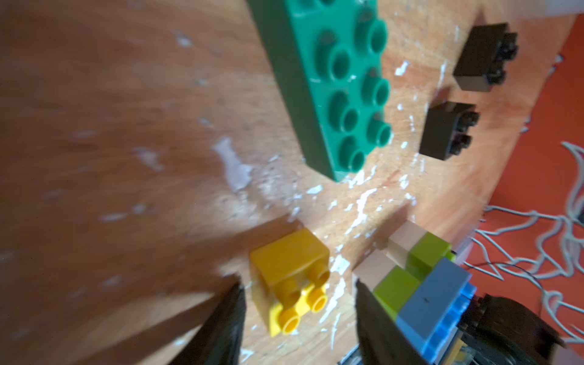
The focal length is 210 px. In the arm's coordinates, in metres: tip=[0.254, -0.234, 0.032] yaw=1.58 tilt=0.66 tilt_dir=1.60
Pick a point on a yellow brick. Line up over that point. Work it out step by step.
Yellow brick: pixel (292, 278)
Spot straight below the gripper: (295, 293)
Error right in the picture ≈ -0.006 m
Error up in the picture ≈ 0.017 m
Picture right, in the arm's axes = (cos(yaw), sin(yaw)) = (cos(1.58), sin(1.58)) = (-0.009, 1.000)
Picture up, in the arm's axes = (-sin(yaw), cos(yaw)) = (-1.000, -0.009)
Move = error right × picture right + error up × picture up = -0.006 × (-0.009, 1.000) + 0.017 × (-1.000, -0.009) = (-0.017, -0.006) m
Goal = tip + move = (0.254, -0.234) + (-0.017, -0.006) = (0.237, -0.240) m
Distance to move = √((-0.017)² + (-0.006)²) = 0.018 m
Lined up before moving (within 0.02 m)? 0.018 < 0.02, so yes
